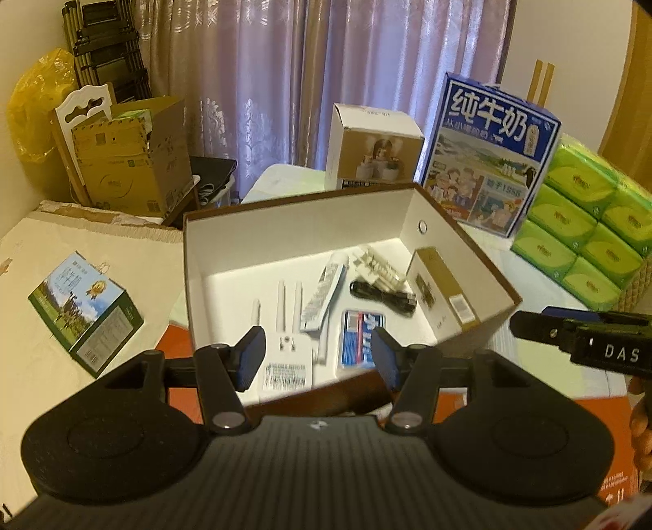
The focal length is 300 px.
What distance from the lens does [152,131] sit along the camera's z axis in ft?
2.692

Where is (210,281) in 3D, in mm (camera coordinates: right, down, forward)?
(-156, 33, 421)

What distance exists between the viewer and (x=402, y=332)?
0.388 m

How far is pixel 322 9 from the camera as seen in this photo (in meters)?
0.946

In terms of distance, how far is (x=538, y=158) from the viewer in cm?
42.7

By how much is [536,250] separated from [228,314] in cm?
56.0

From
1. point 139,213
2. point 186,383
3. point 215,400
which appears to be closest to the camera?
point 215,400

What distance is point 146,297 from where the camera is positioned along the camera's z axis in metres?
0.717

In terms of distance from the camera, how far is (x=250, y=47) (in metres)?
1.171

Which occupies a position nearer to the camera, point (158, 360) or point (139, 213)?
point (158, 360)

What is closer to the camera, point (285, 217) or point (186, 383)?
point (186, 383)

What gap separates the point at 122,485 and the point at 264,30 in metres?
1.547

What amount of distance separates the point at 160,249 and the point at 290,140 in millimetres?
913

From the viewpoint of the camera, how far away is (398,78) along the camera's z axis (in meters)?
1.154

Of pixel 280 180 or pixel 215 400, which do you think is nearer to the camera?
pixel 215 400

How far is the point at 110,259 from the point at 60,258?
24.7cm

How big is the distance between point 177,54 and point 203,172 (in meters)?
0.691

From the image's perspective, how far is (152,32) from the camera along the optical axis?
44.83 inches

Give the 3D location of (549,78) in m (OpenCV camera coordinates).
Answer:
(0.718, -0.562, 0.609)

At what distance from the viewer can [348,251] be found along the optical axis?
0.488 metres

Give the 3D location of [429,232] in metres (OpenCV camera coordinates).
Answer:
(0.168, -0.040, 0.439)

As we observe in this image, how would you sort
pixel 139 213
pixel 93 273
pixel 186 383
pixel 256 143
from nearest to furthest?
1. pixel 186 383
2. pixel 93 273
3. pixel 139 213
4. pixel 256 143

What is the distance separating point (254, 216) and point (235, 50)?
1294 millimetres
